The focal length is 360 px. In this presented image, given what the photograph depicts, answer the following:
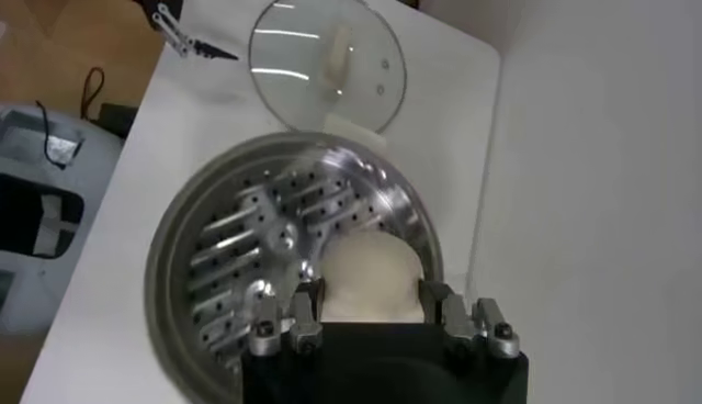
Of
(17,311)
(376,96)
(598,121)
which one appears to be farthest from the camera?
(17,311)

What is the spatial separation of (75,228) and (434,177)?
0.900 m

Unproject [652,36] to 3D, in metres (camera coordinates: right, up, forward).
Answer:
(0.367, 0.206, 0.441)

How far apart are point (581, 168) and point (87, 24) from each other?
1509mm

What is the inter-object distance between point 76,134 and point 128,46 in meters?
0.430

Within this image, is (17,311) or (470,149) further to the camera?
(17,311)

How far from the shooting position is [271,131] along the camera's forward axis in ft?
1.937

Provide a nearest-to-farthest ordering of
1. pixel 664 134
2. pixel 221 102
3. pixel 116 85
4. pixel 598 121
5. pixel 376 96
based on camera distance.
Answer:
pixel 664 134
pixel 598 121
pixel 221 102
pixel 376 96
pixel 116 85

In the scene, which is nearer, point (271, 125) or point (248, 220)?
point (248, 220)

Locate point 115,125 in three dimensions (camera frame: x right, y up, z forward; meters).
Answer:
(-0.761, 0.247, 1.133)

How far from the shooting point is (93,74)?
3.877 ft

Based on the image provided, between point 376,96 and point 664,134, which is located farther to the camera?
point 376,96

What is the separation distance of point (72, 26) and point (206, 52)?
104.7cm

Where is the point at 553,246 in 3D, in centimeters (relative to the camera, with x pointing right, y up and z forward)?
(27.6, -6.0, 49.7)

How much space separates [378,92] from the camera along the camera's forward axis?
0.659m

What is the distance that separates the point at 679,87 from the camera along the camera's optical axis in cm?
39.2

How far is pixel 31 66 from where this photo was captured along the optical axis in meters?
1.127

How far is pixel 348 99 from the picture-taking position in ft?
2.096

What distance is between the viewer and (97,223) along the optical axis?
499 millimetres

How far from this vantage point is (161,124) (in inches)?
21.40

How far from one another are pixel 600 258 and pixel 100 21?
1.562m

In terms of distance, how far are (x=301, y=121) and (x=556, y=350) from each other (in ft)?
1.633

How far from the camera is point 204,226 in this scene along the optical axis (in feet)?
1.316
